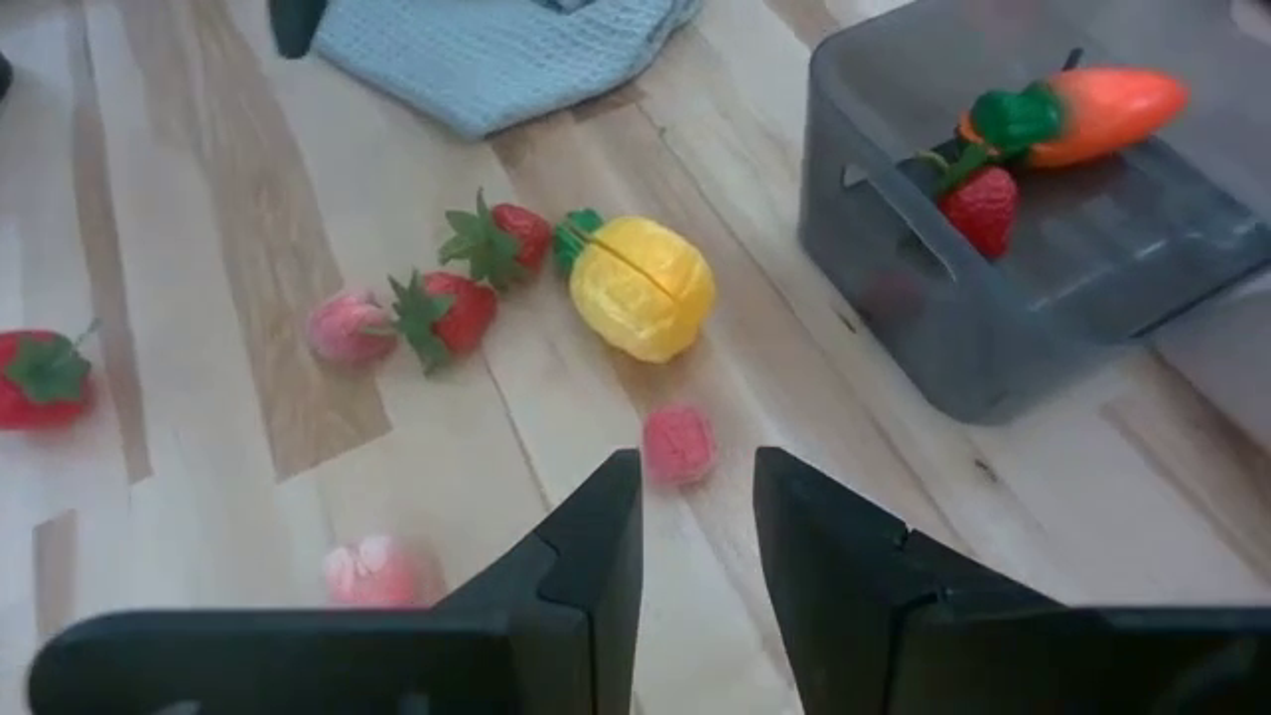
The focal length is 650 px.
### In the camera image, is it false that the carrot isn't on the fruit at 642,281's left?
no

### If you convert top-origin pixel y to y-up coordinates using y' = height - y, which has the larger y', the fruit at 642,281 or the carrot?
the carrot

### With y growing downward, would a filter keeping objects whose y is smaller than the y of the fruit at 642,281 keep the carrot?
yes

### Is the carrot neither left of the centre nor in the exact middle of the photo?
yes

### If the fruit at 642,281 should be pushed toward the red strawberry at 46,388, do the fingers go on its right or left side in the camera image?
right

